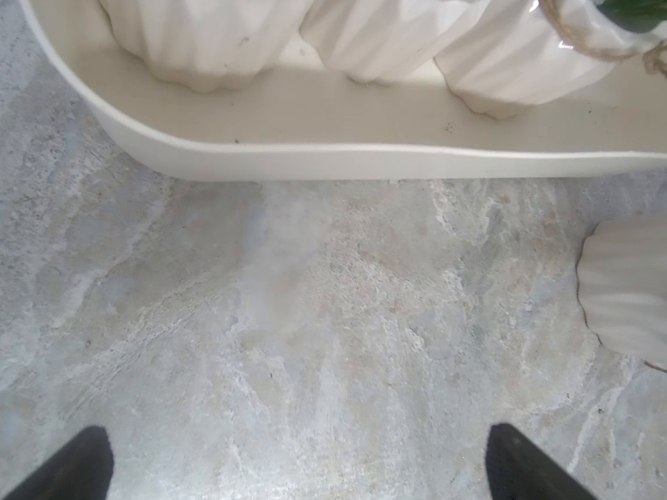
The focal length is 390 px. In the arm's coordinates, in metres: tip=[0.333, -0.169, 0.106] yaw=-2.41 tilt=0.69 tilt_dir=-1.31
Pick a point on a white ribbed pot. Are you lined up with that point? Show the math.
White ribbed pot: pixel (401, 0)
Where the gripper would land if lowered vertically: (230, 363)
Error right in the image ≈ 0.053 m
Error up in the image ≈ 0.139 m
Image right, in the arm's axes = (cos(yaw), sin(yaw)) = (cos(-2.41), sin(-2.41)) = (-0.744, -0.668)
Image up, in the arm's axes = (-sin(yaw), cos(yaw)) = (0.668, -0.744)
Move = error right × image right + error up × image up = 0.053 × (-0.744, -0.668) + 0.139 × (0.668, -0.744) = (0.053, -0.139) m
New position = tip + move = (0.333, -0.169) + (0.053, -0.139) = (0.386, -0.308) m
Distance to move = √(0.053² + (-0.139)²) = 0.149 m
Lined up (within 0.02 m)? 0.149 ≥ 0.02, so no
